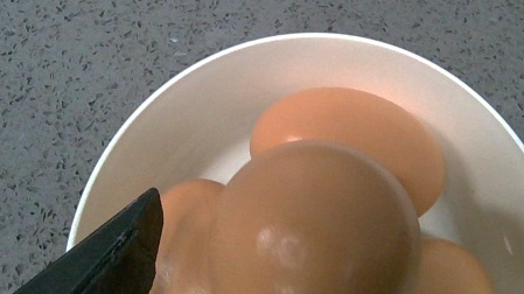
range to the white bowl @ (189,132) from gripper tips	52 mm
TCP aim correction toward the egg @ (360,120)	7 mm to the right, 1 mm up
gripper approach distance the egg @ (360,120)	31 mm
